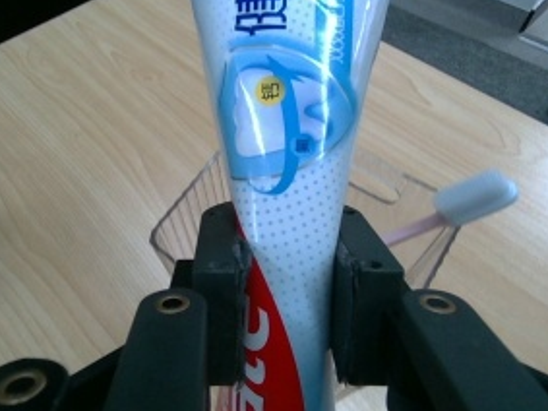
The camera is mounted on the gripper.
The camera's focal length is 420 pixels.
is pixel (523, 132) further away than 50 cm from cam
no

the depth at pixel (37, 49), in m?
0.430 m

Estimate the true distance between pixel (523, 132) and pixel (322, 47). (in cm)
35.4 cm

